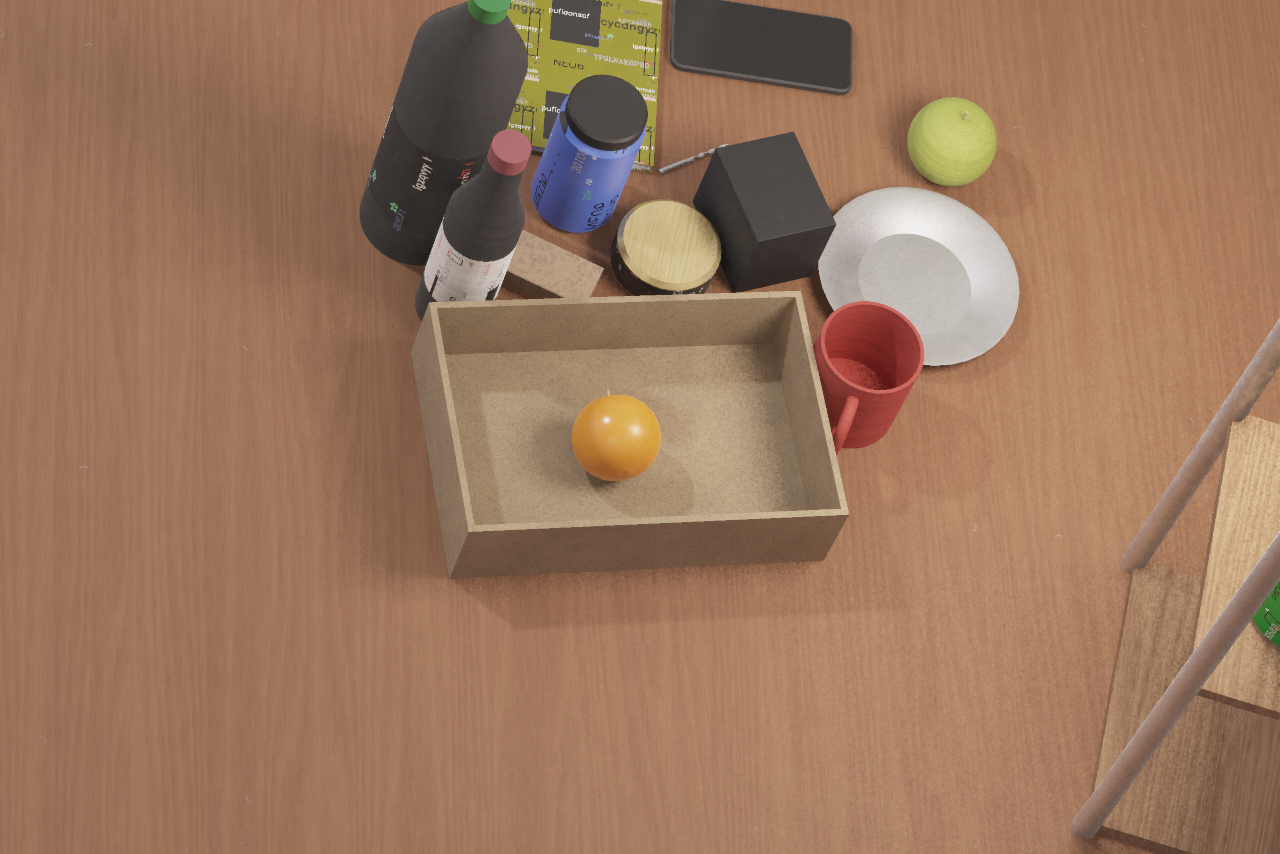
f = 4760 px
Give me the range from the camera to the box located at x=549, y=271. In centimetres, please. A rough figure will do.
I'd say 375 centimeters.

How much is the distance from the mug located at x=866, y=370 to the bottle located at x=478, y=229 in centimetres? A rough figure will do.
About 37 centimeters, straight-line.

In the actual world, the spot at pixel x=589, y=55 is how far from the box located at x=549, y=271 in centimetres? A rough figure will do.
The distance is about 23 centimeters.

